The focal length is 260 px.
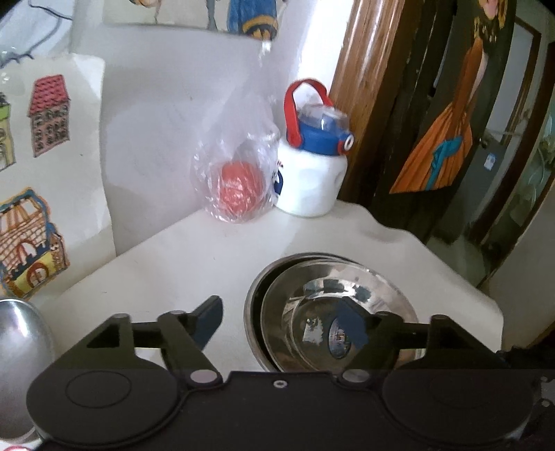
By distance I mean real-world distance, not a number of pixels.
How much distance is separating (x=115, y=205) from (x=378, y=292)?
0.295 metres

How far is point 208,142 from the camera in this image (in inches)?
11.67

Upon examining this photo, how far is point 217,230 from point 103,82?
223 millimetres

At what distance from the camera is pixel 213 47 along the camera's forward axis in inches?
8.73

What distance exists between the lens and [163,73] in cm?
19.6

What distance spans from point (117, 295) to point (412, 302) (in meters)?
0.340

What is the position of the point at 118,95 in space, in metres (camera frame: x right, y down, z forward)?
(-0.143, -0.127, 0.171)

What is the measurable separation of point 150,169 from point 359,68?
1.089 feet

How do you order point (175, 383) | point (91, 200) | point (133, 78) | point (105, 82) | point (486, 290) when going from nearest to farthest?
point (175, 383)
point (105, 82)
point (133, 78)
point (91, 200)
point (486, 290)

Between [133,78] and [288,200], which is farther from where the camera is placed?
[288,200]

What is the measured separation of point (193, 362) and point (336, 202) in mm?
401

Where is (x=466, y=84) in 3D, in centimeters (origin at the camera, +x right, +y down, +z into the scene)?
(62.0, -51.4, 57.5)

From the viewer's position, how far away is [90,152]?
17.6 cm

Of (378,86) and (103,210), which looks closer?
(103,210)

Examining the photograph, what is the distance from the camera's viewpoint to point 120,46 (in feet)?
0.458

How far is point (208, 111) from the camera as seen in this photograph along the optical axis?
0.908 feet

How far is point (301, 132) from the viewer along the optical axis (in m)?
0.312

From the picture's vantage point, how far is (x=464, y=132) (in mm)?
773

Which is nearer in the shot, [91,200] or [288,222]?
[91,200]

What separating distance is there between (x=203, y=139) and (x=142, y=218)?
0.392 feet

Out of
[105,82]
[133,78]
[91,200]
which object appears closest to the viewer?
[105,82]

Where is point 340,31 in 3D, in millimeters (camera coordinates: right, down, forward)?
(96, -332, 308)

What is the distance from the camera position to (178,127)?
254mm
